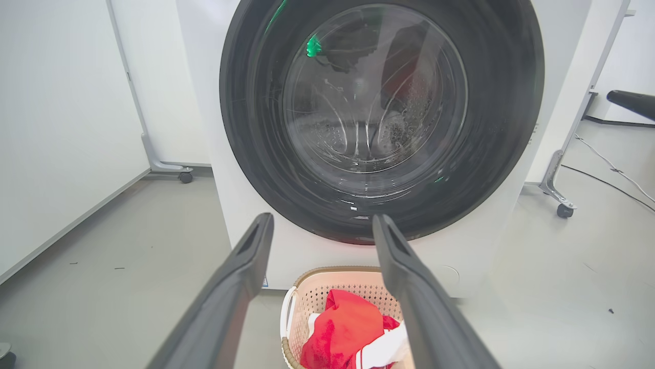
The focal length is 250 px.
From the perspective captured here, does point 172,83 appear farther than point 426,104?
Yes

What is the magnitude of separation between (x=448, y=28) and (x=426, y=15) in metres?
0.03

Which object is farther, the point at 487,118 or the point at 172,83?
the point at 172,83

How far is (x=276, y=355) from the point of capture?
48.1 centimetres

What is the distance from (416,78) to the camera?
390mm

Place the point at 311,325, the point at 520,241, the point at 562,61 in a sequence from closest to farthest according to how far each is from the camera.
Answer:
the point at 562,61 → the point at 311,325 → the point at 520,241

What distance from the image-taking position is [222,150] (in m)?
0.44

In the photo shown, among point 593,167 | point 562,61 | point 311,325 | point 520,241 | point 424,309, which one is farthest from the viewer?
point 593,167

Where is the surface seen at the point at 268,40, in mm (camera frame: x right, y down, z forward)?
(-81, -192, 344)

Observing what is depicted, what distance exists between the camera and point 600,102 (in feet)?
7.60

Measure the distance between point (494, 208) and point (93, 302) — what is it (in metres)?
0.90

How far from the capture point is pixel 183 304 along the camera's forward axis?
1.887ft

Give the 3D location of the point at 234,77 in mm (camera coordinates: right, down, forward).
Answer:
(-133, -146, 357)

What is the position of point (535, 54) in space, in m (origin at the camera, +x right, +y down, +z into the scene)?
(0.255, -0.155, 0.297)

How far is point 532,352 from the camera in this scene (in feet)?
1.59

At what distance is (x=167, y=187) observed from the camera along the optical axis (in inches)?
43.27

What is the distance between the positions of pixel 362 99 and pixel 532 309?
0.63 meters

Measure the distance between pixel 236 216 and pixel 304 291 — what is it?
0.20 m

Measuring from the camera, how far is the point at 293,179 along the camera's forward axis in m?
0.43

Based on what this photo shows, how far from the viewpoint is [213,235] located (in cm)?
81.3

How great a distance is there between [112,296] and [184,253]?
186 millimetres

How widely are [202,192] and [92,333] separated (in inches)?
24.24

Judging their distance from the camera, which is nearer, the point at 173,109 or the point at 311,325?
the point at 311,325
